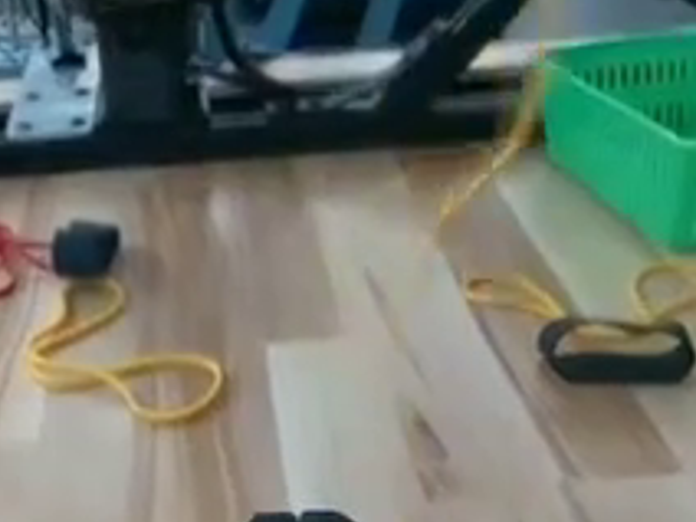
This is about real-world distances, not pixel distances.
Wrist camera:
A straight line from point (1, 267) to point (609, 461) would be 29 cm long.
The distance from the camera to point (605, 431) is 38 cm.
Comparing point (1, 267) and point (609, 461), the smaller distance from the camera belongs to point (609, 461).
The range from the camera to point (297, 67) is 75 cm.
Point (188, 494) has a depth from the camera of 35 cm.
